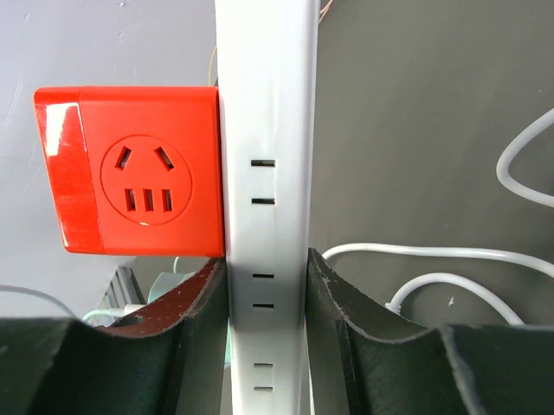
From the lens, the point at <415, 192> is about 29.6cm away.
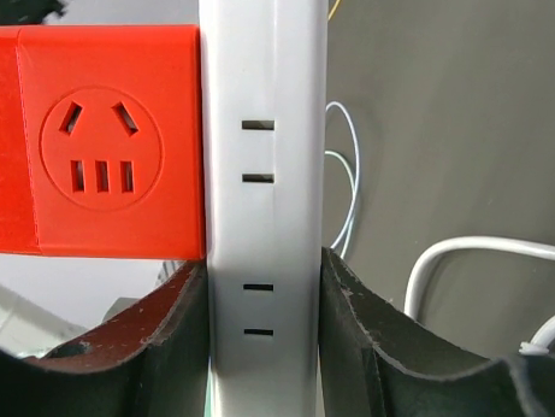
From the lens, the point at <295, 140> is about 11.5cm away.
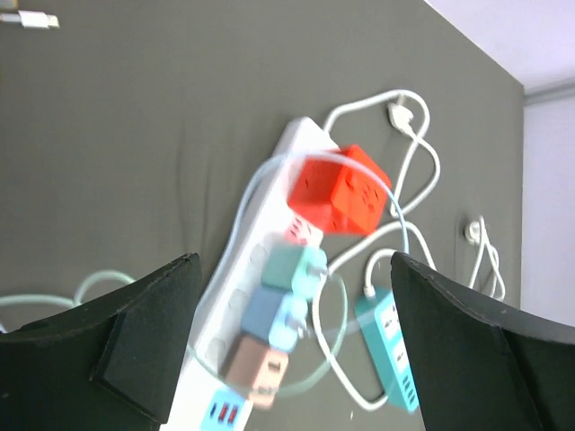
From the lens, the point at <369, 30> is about 44.6cm away.
